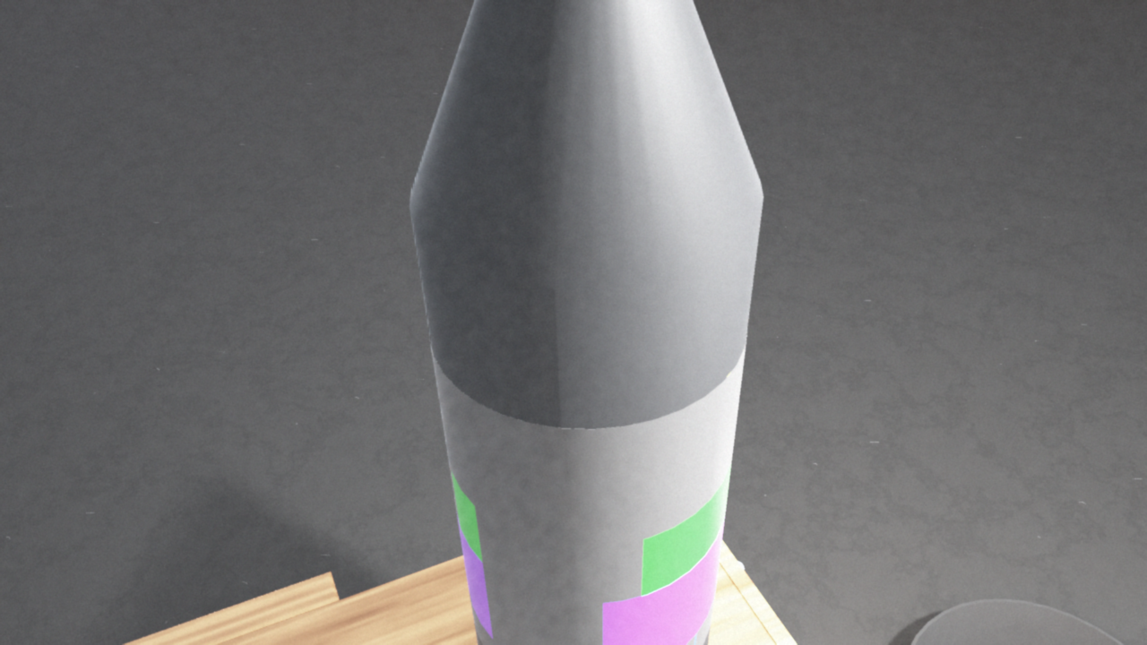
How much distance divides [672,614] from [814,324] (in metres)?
1.086

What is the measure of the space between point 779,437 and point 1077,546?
1.097 feet

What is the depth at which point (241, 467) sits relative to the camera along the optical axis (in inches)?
42.74

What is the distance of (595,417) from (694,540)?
59mm

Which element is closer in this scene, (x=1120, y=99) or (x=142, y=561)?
(x=142, y=561)

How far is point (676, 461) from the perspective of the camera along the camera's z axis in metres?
0.202

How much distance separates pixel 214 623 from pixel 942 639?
29.07 inches

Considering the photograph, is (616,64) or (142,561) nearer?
(616,64)

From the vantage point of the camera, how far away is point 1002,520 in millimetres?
996

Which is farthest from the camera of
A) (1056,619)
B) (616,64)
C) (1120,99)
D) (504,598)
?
(1120,99)

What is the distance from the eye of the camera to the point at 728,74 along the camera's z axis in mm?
1971

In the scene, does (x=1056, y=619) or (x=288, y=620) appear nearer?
(x=288, y=620)

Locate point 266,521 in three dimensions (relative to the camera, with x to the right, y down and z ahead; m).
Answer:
(-0.347, 0.225, 1.019)

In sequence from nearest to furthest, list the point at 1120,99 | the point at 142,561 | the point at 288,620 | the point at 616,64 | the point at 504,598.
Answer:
1. the point at 616,64
2. the point at 504,598
3. the point at 288,620
4. the point at 142,561
5. the point at 1120,99

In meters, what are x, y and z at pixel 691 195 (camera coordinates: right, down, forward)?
(0.022, -0.024, 0.167)

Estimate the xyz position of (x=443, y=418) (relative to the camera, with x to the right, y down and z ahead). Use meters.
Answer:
(-0.032, 0.024, 0.223)

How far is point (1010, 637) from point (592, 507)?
82.6 cm

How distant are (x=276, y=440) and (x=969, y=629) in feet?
2.638

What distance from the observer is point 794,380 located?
1.185m

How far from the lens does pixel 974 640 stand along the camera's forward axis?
86.7cm

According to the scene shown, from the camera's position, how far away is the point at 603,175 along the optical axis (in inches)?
6.33

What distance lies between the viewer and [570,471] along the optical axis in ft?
0.645

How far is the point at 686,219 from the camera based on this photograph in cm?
16.8
